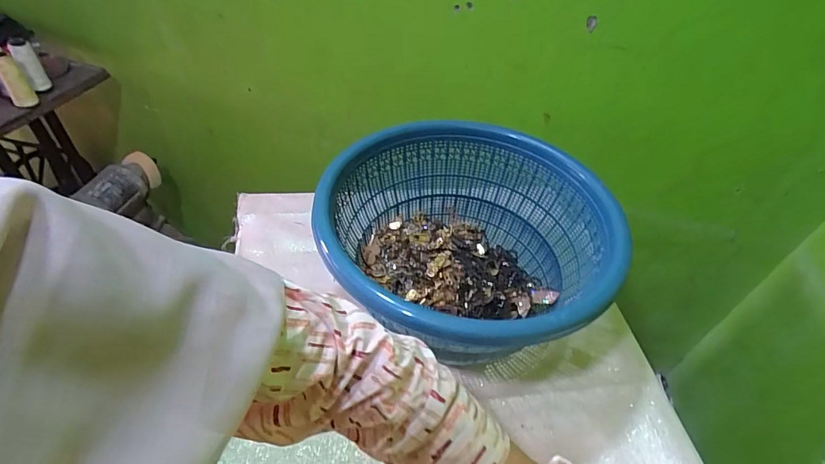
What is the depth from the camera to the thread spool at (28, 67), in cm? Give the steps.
Edge pixels: (12, 37), (46, 91)
Physical size parallel to the image plane ≈ 14.7 cm
Apparent size = √((46 − 12)² + (91 − 37)²) = 64 px
Focal length ≈ 430 px
Distance = focal length × physical size / apparent size = 430 × 14.7 / 64 = 98.8 cm
